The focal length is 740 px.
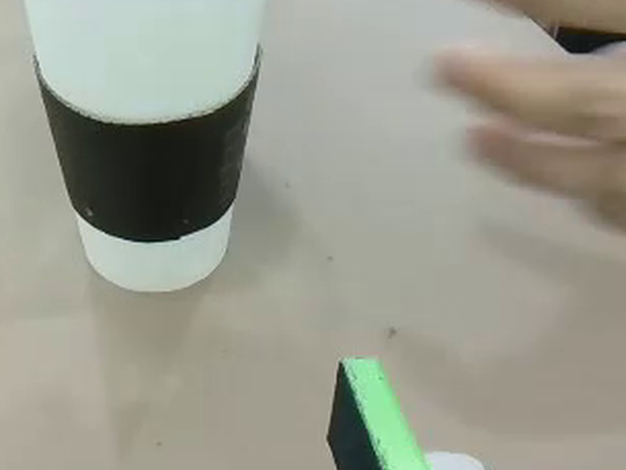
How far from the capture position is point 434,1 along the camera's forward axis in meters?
0.473

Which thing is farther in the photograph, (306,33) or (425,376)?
(306,33)

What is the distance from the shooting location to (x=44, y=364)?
257 millimetres

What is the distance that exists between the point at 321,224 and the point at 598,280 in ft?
0.415

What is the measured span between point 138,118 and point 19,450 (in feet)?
0.393

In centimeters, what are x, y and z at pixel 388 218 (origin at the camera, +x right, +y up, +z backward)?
(3.4, 0.7, -32.8)

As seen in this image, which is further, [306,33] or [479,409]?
[306,33]

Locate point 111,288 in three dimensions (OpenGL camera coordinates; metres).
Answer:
(-0.078, -0.022, -0.285)

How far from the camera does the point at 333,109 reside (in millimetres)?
378

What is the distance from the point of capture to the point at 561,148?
201mm

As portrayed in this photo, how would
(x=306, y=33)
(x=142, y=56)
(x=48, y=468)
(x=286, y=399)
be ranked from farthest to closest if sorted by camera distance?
(x=306, y=33) → (x=286, y=399) → (x=48, y=468) → (x=142, y=56)

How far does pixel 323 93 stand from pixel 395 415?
0.293 metres

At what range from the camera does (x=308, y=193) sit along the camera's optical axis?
1.094 ft

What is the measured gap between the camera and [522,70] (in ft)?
0.622

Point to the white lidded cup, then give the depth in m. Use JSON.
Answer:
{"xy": [142, 52], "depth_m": 0.197}

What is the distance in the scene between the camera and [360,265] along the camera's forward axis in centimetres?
30.8

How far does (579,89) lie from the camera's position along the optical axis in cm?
18.0

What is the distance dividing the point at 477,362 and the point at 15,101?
25.8 cm
